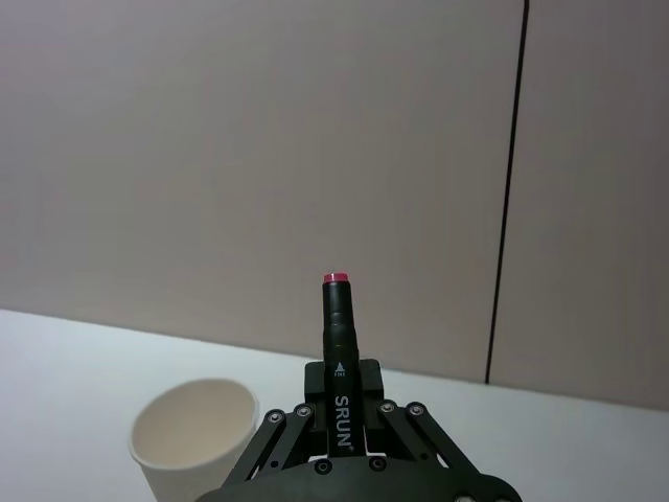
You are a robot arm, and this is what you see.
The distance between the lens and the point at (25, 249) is 24.3in.
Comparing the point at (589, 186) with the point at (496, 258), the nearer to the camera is the point at (589, 186).
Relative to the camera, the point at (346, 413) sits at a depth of 5.5in.
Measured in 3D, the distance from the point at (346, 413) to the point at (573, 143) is 13.3in.
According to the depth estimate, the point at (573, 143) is 14.2in from the camera.
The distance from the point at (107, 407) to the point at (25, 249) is 12.3in.
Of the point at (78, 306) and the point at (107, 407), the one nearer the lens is the point at (107, 407).
